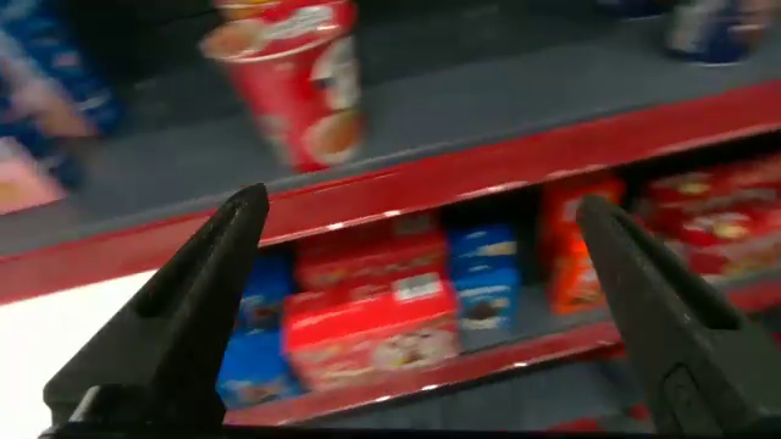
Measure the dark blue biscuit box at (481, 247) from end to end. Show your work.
Actual size ~ 9.7 cm
Edge pixels: (450, 251), (515, 243)
Size in pixels = sqrt((515 - 450)**2 + (251 - 243)**2) = 65 px
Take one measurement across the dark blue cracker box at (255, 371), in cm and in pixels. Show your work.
Actual size ~ 11.4 cm
Edge pixels: (247, 333), (262, 402)
Size in pixels = sqrt((262 - 247)**2 + (402 - 333)**2) = 71 px
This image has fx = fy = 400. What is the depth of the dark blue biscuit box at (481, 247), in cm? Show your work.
Depth = focal length * actual size / size in pixels = 400 * 9.7 / 65 = 59.7 cm
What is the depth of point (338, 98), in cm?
29.3
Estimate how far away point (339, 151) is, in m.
0.325
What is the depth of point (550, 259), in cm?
66.2
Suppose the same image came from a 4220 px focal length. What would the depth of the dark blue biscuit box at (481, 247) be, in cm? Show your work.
Depth = focal length * actual size / size in pixels = 4220 * 9.7 / 65 = 629.8 cm
